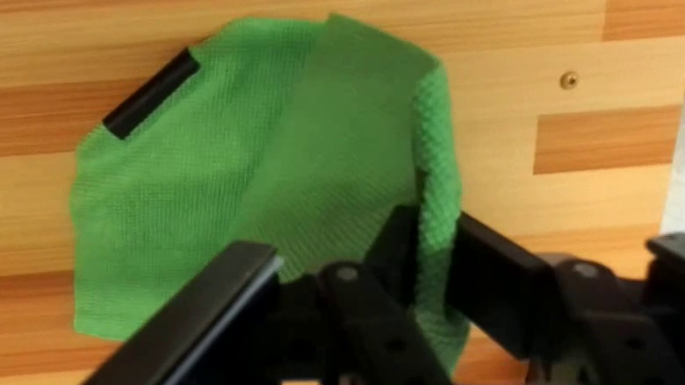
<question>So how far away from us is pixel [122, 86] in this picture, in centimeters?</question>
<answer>26.8 cm.</answer>
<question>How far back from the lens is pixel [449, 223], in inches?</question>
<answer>6.0 in.</answer>
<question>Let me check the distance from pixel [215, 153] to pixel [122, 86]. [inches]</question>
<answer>2.0 in.</answer>
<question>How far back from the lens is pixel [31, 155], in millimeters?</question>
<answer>278 mm.</answer>
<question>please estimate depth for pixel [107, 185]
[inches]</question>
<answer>10.8 in.</answer>
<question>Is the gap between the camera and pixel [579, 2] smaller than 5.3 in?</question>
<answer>No.</answer>
